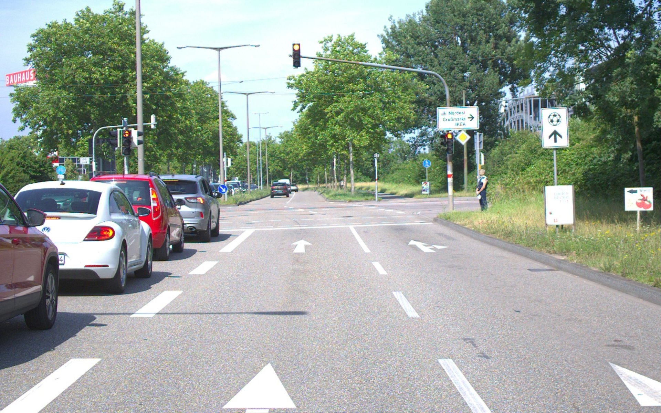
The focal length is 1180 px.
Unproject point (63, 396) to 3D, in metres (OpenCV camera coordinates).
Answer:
(-1.85, 1.35, 8.26)

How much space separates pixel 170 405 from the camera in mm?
7975

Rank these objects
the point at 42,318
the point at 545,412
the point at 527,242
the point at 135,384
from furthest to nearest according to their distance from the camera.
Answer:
the point at 527,242, the point at 42,318, the point at 135,384, the point at 545,412

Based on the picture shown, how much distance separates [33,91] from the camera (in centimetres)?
7803

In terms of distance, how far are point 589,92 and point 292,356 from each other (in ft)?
61.1

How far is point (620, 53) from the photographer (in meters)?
31.4

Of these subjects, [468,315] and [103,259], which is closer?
[468,315]

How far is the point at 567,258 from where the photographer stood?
20.6 m

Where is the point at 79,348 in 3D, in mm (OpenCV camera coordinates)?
(-2232, 1308, 10592)

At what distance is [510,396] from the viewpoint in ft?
27.6

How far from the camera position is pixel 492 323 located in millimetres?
12600

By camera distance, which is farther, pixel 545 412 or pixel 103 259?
pixel 103 259

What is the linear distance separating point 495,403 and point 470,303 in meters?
6.62

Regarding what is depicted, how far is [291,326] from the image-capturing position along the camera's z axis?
40.4 ft

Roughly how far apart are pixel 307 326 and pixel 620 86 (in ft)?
52.8

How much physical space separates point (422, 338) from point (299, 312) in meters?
2.59

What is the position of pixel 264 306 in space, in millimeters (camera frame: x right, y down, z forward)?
(-764, 1245, 14165)

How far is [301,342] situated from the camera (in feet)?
36.2

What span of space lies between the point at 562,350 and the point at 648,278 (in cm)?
599

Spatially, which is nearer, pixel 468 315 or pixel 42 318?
pixel 42 318

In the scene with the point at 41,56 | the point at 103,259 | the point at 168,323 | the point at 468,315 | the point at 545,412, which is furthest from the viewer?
the point at 41,56

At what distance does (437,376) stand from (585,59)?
2472 cm

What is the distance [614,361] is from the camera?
10005mm
